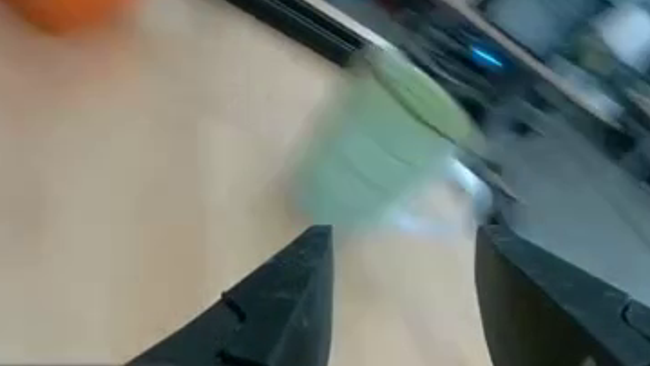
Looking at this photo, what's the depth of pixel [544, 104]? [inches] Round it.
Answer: approximately 122 inches
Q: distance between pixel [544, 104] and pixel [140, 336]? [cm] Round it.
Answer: approximately 315 centimeters
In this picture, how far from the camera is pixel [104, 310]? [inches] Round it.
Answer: approximately 10 inches
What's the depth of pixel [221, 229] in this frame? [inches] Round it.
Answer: approximately 13 inches
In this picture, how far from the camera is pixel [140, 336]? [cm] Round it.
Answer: approximately 24 centimeters
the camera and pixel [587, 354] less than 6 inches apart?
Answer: yes
